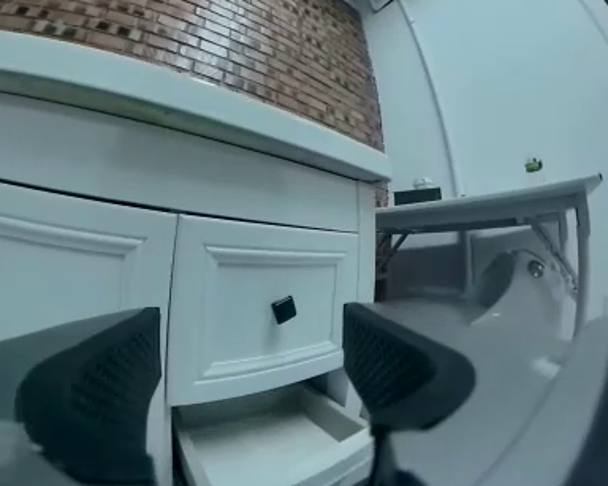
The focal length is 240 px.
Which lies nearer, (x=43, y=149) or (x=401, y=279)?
(x=43, y=149)

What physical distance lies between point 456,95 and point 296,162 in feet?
3.73

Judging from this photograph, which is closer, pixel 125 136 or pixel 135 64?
pixel 135 64

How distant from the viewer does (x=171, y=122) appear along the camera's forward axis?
0.20m

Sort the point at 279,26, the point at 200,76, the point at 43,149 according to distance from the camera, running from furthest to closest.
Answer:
1. the point at 279,26
2. the point at 200,76
3. the point at 43,149

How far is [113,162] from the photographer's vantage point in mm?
175

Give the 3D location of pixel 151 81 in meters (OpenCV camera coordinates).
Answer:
(-0.140, -0.149, 0.159)

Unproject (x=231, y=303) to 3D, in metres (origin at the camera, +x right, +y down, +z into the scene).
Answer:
(-0.079, 0.071, 0.270)

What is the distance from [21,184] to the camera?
120mm

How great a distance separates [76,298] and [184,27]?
897mm

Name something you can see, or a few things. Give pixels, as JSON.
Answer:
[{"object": "open drawer", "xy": [266, 440]}]

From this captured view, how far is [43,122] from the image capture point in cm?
12.1

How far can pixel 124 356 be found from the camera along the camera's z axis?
6.2cm

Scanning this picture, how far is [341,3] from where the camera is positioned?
3.582 ft

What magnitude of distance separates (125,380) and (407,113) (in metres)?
1.43

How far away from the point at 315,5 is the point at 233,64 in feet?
2.65

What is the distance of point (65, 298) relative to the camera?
0.520 ft

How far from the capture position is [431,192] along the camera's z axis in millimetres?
791
